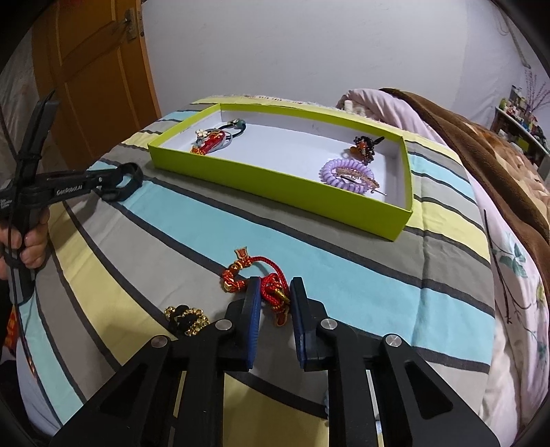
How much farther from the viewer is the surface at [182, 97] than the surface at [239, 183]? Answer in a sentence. The front-to-back separation from the surface at [239, 183] back to the surface at [182, 97] is 85.4 cm.
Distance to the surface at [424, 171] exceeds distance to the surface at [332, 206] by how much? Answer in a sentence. Relative to the surface at [332, 206], the surface at [424, 171] is further back by 5.6 cm.
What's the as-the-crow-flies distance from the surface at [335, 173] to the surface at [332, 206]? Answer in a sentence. Going straight from the surface at [335, 173] to the surface at [332, 206] covers 5.9 cm.
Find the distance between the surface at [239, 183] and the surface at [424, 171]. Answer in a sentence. The 3D distance between the surface at [239, 183] and the surface at [424, 171] comes to 22.5 cm.
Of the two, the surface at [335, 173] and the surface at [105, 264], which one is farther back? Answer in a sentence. Of the pair the surface at [335, 173] and the surface at [105, 264], the one farther out is the surface at [335, 173].
